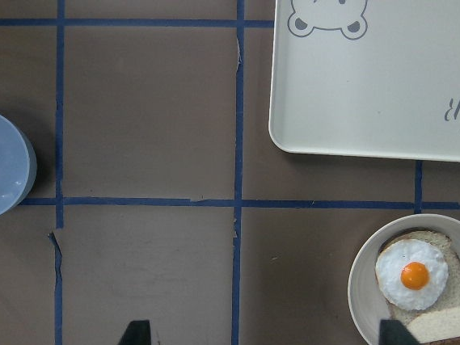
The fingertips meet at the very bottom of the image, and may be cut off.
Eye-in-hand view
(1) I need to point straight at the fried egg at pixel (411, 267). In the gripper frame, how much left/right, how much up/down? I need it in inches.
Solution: The alignment correction needed for the fried egg at pixel (411, 267) in gripper coordinates is 8.3 inches to the right and 2.7 inches down.
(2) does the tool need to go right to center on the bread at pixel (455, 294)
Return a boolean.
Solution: true
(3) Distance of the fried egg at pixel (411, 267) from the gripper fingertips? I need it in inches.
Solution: Straight-line range from the fingertips to the fried egg at pixel (411, 267): 15.0 inches.
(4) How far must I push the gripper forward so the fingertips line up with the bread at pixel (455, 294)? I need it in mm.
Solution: Looking down the gripper's axis, the fingertips are behind the bread at pixel (455, 294) by 316 millimeters.
